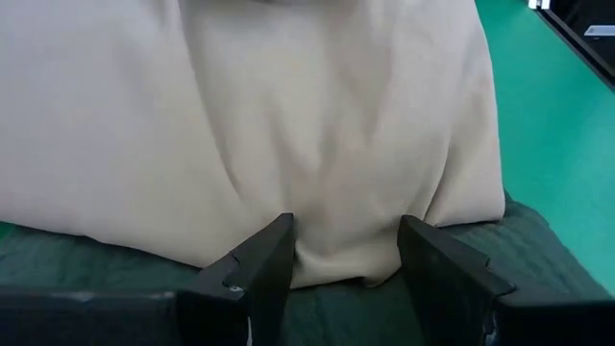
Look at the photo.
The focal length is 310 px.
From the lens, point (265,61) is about 127 millimeters away.
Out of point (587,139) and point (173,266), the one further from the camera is point (587,139).
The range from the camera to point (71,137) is 119 millimeters.
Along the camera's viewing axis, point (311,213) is 109 millimeters out.
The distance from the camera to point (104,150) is 117 millimeters.
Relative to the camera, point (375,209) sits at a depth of 107 millimeters.
